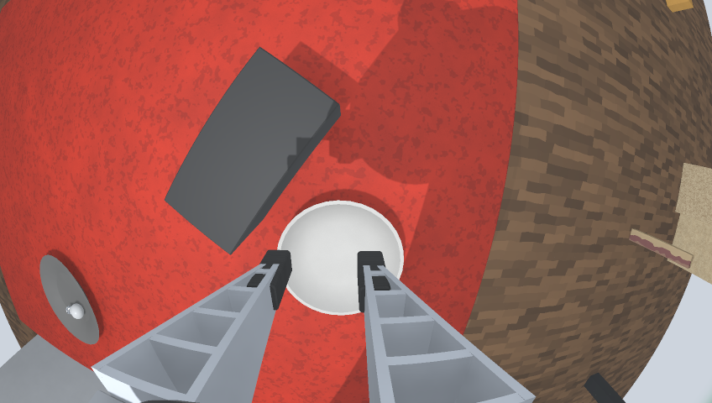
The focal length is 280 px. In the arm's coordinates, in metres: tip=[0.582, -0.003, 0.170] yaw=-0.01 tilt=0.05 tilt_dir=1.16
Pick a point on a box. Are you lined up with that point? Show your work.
Box: pixel (250, 149)
Spot straight below the gripper: (334, 193)
Error right in the picture ≈ -0.045 m
Error up in the picture ≈ 0.043 m
Picture right, in the arm's axes = (cos(yaw), sin(yaw)) = (cos(-0.01), sin(-0.01)) = (1.000, -0.010)
Picture up, in the arm's axes = (-sin(yaw), cos(yaw)) = (0.010, 1.000)
Move = error right · picture right + error up · picture up = -0.045 · (1.000, -0.010) + 0.043 · (0.010, 1.000) = (-0.045, 0.043) m
Goal = tip + move = (0.582, -0.003) + (-0.045, 0.043) = (0.537, 0.040) m
Length of the move = √((-0.045)² + 0.043²) = 0.062 m
Lined up (within 0.02 m)? 0.062 ≥ 0.02, so no
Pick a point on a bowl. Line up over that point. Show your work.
Bowl: pixel (334, 253)
Spot straight below the gripper: (334, 193)
Error right in the picture ≈ -0.001 m
Error up in the picture ≈ -0.054 m
Picture right, in the arm's axes = (cos(yaw), sin(yaw)) = (cos(-0.01), sin(-0.01)) = (1.000, -0.010)
Picture up, in the arm's axes = (-sin(yaw), cos(yaw)) = (0.010, 1.000)
Move = error right · picture right + error up · picture up = -0.001 · (1.000, -0.010) + (-0.054) · (0.010, 1.000) = (-0.002, -0.054) m
Goal = tip + move = (0.582, -0.003) + (-0.002, -0.054) = (0.580, -0.057) m
Length of the move = √((-0.002)² + (-0.054)²) = 0.054 m
Lined up to begin with (within 0.02 m)? 0.054 ≥ 0.02, so no
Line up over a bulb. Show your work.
Bulb: pixel (75, 311)
Spot straight below the gripper: (334, 193)
Error right in the picture ≈ -0.394 m
Error up in the picture ≈ -0.165 m
Picture right, in the arm's axes = (cos(yaw), sin(yaw)) = (cos(-0.01), sin(-0.01)) = (1.000, -0.010)
Picture up, in the arm's axes = (-sin(yaw), cos(yaw)) = (0.010, 1.000)
Move = error right · picture right + error up · picture up = -0.394 · (1.000, -0.010) + (-0.165) · (0.010, 1.000) = (-0.396, -0.161) m
Goal = tip + move = (0.582, -0.003) + (-0.396, -0.161) = (0.186, -0.164) m
Length of the move = √((-0.396)² + (-0.161)²) = 0.427 m
Lined up to begin with (within 0.02 m)? 0.427 ≥ 0.02, so no
